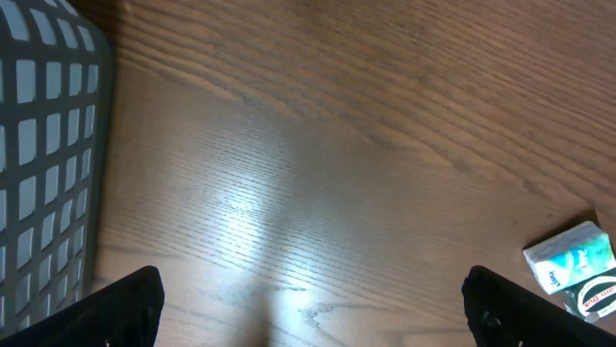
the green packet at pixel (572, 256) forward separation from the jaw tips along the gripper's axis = 18 centimetres.
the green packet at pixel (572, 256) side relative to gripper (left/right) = Right.
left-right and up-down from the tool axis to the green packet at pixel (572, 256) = Right 28 centimetres / down 15 centimetres.
